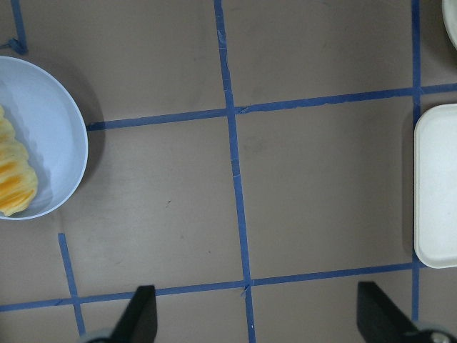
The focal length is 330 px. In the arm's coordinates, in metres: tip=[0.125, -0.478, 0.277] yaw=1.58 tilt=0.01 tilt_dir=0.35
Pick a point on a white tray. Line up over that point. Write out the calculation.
White tray: pixel (435, 135)
Spot straight below the gripper: (238, 188)
Gap right in the picture ≈ 0.257 m
Gap up in the picture ≈ 0.065 m
Picture right, in the arm's axes = (cos(yaw), sin(yaw)) = (cos(1.58), sin(1.58)) = (-0.009, 1.000)
Picture up, in the arm's axes = (-sin(yaw), cos(yaw)) = (-1.000, -0.009)
Move = gap right * picture right + gap up * picture up = 0.257 * (-0.009, 1.000) + 0.065 * (-1.000, -0.009) = (-0.067, 0.256) m
Goal = tip + move = (0.125, -0.478) + (-0.067, 0.256) = (0.058, -0.222) m
Length of the move = sqrt((-0.067)^2 + 0.256^2) = 0.265 m
Already lined up (within 0.02 m)? 0.265 >= 0.02, so no
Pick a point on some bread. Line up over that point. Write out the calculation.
Bread: pixel (18, 176)
Spot straight below the gripper: (238, 188)
Gap right in the picture ≈ -0.268 m
Gap up in the picture ≈ 0.026 m
Picture right, in the arm's axes = (cos(yaw), sin(yaw)) = (cos(1.58), sin(1.58)) = (-0.009, 1.000)
Picture up, in the arm's axes = (-sin(yaw), cos(yaw)) = (-1.000, -0.009)
Move = gap right * picture right + gap up * picture up = -0.268 * (-0.009, 1.000) + 0.026 * (-1.000, -0.009) = (-0.024, -0.268) m
Goal = tip + move = (0.125, -0.478) + (-0.024, -0.268) = (0.101, -0.746) m
Length of the move = sqrt((-0.024)^2 + (-0.268)^2) = 0.269 m
Already lined up (within 0.02 m)? 0.269 >= 0.02, so no
